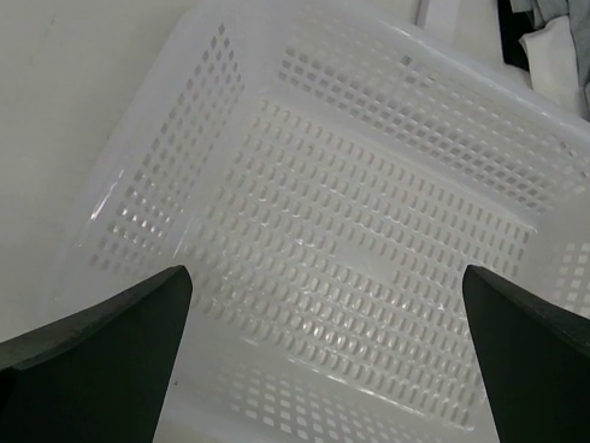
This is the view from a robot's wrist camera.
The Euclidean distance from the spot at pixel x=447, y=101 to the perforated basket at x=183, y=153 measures 181 mm.
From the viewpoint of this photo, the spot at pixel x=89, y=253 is 254 mm away.
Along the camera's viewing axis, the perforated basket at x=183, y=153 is 310 mm out.
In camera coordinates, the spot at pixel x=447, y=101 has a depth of 319 mm.
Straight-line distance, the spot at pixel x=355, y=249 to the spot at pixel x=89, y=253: 194 mm.
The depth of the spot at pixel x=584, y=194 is 340 mm.
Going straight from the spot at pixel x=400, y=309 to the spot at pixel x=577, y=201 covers 162 mm.
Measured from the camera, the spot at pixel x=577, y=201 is 350 mm away.
